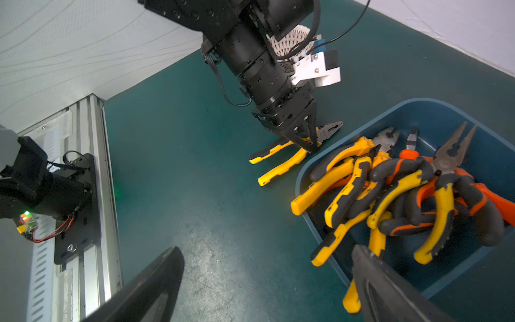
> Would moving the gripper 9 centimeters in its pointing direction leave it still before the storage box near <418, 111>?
Yes.
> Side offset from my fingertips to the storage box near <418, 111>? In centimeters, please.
22.0 centimeters to the right.
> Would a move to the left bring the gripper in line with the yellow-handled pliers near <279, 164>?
No.
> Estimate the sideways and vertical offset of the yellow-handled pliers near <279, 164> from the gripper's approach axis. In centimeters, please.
2.7 centimeters to the right, then 6.8 centimeters down.
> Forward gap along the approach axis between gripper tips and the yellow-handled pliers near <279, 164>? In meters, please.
Roughly 0.221 meters.
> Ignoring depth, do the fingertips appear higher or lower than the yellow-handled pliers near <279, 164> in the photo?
Lower.
